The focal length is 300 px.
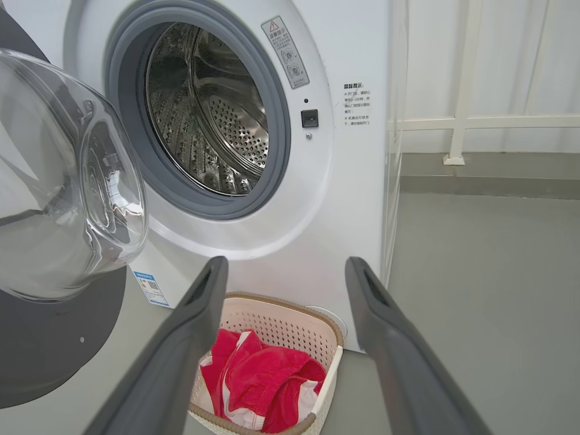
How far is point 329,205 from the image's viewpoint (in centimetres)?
45.0

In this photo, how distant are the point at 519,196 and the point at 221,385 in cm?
120.9

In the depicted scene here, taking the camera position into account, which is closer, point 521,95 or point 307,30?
point 307,30

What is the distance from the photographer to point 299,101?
0.41m

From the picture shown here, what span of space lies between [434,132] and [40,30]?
133.4cm

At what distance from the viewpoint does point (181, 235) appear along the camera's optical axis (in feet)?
2.07

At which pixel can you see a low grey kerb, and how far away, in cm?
(525, 176), 110.2 cm

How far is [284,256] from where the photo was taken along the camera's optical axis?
532mm

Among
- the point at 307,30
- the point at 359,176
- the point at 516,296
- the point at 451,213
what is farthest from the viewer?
the point at 451,213

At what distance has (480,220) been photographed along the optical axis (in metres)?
1.02

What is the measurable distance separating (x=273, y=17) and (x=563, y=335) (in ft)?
2.63

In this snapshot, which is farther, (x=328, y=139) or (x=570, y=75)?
(x=570, y=75)

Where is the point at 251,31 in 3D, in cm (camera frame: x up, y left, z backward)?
(23.8, 5.0, -39.3)

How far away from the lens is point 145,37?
0.47 m

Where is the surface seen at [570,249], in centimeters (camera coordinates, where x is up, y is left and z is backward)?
(-9.0, -78.7, -83.3)

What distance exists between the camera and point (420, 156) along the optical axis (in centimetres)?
138.6

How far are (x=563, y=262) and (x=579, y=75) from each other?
2.472ft

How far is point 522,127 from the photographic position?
1151 mm
